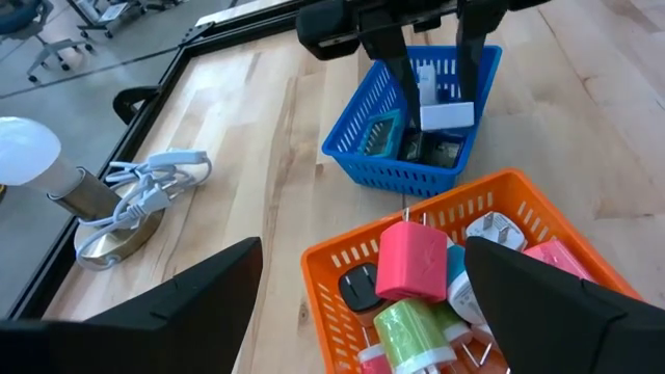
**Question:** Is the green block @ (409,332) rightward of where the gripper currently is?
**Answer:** yes

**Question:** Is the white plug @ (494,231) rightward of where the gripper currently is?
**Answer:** yes

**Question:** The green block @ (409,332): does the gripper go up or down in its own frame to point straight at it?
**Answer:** Shift down.

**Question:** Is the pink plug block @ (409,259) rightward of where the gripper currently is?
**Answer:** yes

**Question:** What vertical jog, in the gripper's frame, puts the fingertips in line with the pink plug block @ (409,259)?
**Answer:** Looks like 4.1 centimetres down.

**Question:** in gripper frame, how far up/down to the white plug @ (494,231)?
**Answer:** Go 4.0 centimetres down.

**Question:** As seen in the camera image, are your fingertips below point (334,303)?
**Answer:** No.

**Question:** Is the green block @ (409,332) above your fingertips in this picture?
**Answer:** No.

